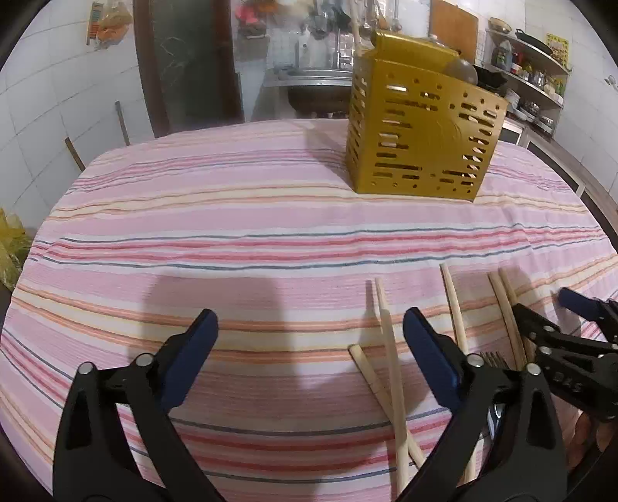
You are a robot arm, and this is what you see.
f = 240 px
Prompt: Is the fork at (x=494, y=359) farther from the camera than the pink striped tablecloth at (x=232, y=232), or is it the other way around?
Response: The pink striped tablecloth lies farther out.

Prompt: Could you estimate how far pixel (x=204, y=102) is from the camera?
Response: 1.210 meters from the camera.

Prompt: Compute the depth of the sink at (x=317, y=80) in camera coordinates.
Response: I'd say 0.748 meters.

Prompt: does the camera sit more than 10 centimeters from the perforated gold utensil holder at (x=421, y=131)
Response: yes

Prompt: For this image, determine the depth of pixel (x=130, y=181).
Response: Close to 0.240 meters.

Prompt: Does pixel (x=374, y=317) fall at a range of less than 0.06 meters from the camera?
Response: no

